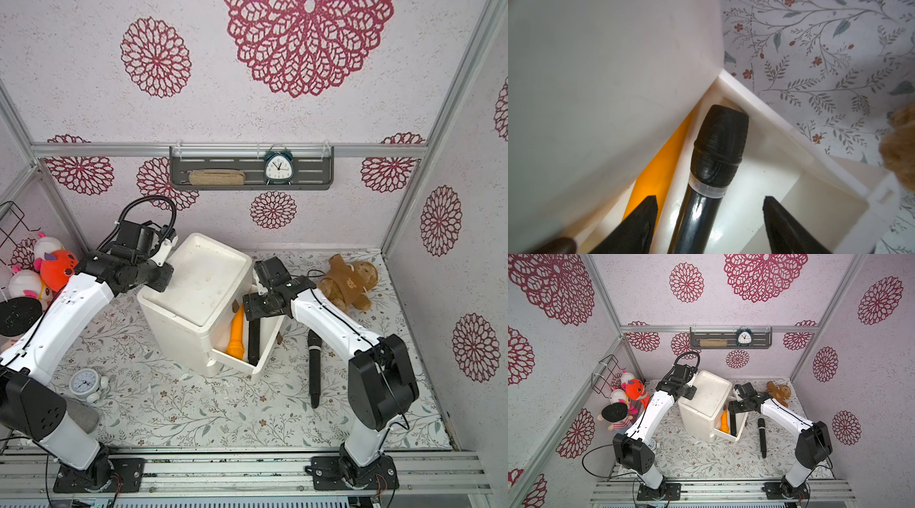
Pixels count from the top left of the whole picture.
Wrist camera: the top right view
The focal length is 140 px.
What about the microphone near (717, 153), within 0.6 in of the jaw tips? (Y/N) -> N
